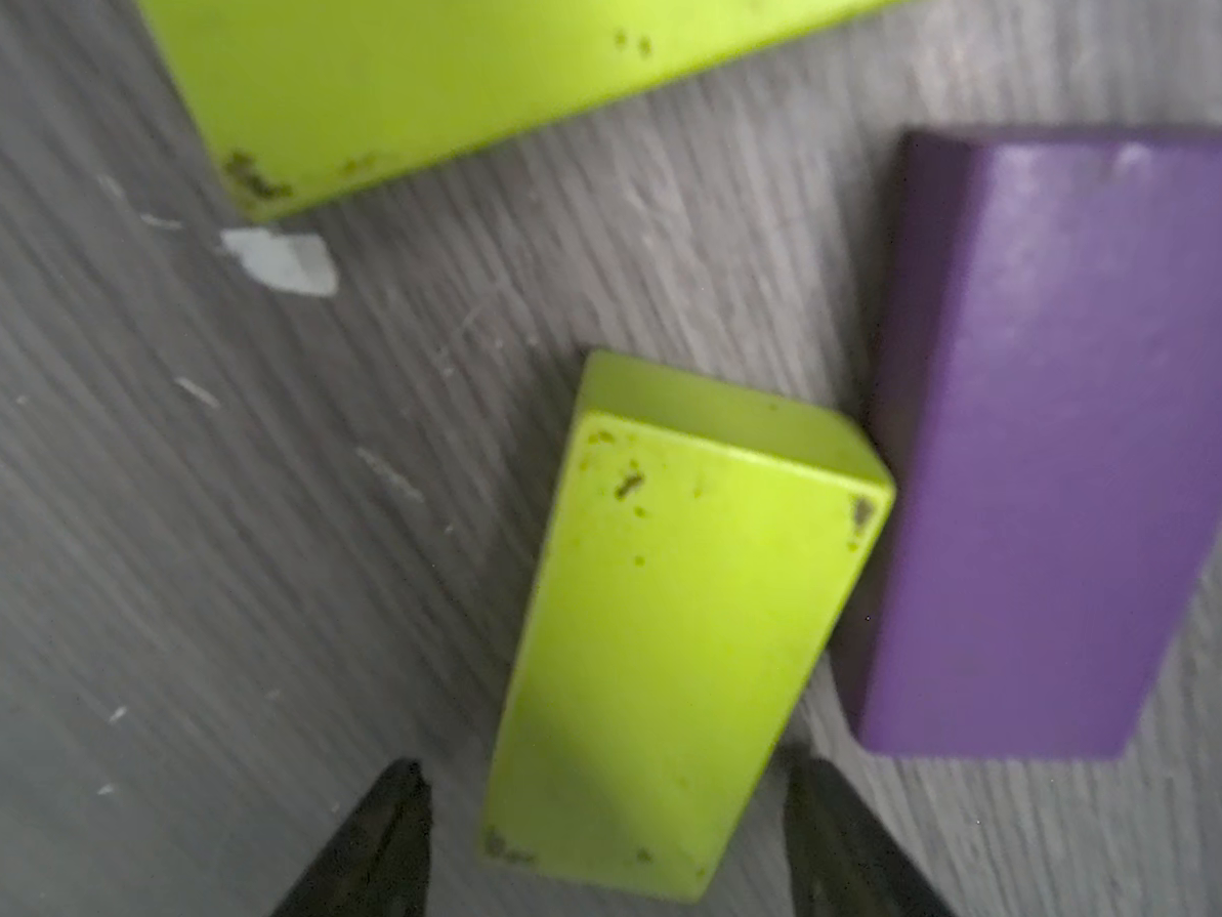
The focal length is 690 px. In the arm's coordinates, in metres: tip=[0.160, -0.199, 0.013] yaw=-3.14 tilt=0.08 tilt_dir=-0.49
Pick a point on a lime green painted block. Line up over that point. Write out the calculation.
Lime green painted block: pixel (726, 492)
Going straight down, the gripper lands at: (600, 803)
Offset right in the picture ≈ 0.013 m
Offset up in the picture ≈ 0.053 m
Picture right, in the arm's axes = (cos(yaw), sin(yaw)) = (cos(-3.14), sin(-3.14)) = (-1.000, -0.002)
Picture up, in the arm's axes = (-sin(yaw), cos(yaw)) = (0.002, -1.000)
Move = offset right × picture right + offset up × picture up = 0.013 × (-1.000, -0.002) + 0.053 × (0.002, -1.000) = (-0.013, -0.053) m
New position = tip + move = (0.160, -0.199) + (-0.013, -0.053) = (0.147, -0.252) m
Distance to move = √((-0.013)² + (-0.053)²) = 0.055 m
Lined up to begin with (within 0.02 m)? 0.055 ≥ 0.02, so no
